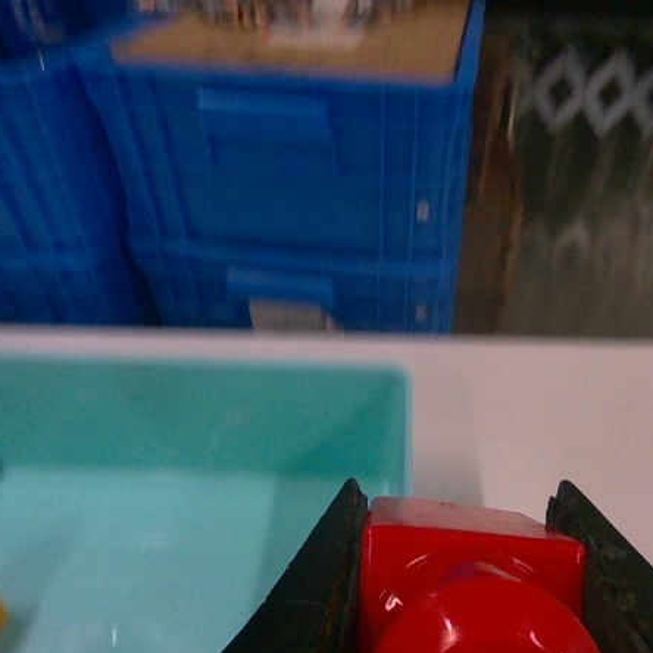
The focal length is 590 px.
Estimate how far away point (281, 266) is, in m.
0.562
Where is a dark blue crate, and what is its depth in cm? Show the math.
Pixel: (294, 162)
Edges: (121, 171), (470, 128)
Size in pixels = sqrt((470 - 121)**2 + (171 - 128)**2) = 352 px
Actual size ~ 30.7 cm
Depth = focal length * actual size / size in pixels = 590 * 30.7 / 352 = 51.5 cm
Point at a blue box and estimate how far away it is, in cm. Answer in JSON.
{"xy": [19, 177], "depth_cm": 48.9}
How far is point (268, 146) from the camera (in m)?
0.489
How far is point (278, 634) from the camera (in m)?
0.064
